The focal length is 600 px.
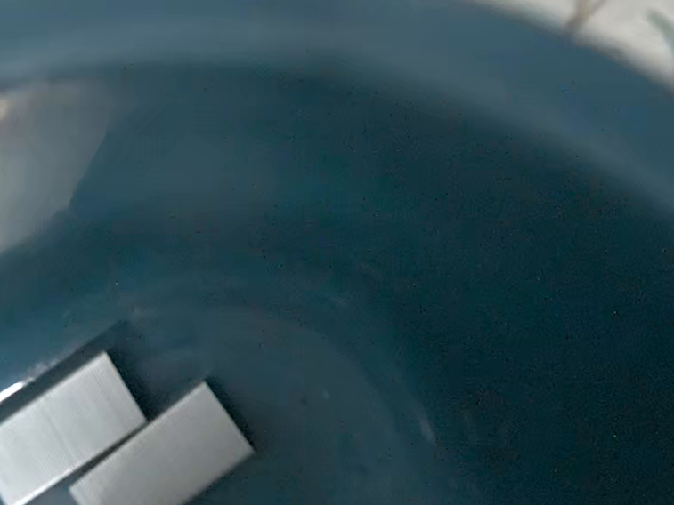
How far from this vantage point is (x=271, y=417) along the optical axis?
0.091 meters

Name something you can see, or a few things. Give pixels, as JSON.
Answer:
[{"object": "blue tray", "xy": [354, 43]}]

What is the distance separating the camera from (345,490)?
9.2cm

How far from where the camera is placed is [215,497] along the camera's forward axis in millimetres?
89

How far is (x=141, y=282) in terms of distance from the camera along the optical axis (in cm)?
8.9

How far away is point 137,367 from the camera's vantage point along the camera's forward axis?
0.287 ft

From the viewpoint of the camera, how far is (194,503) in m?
0.089

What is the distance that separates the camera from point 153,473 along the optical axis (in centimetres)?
8.6

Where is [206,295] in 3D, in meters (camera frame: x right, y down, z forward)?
(-0.020, 0.006, 0.090)

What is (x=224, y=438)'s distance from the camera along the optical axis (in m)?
0.087
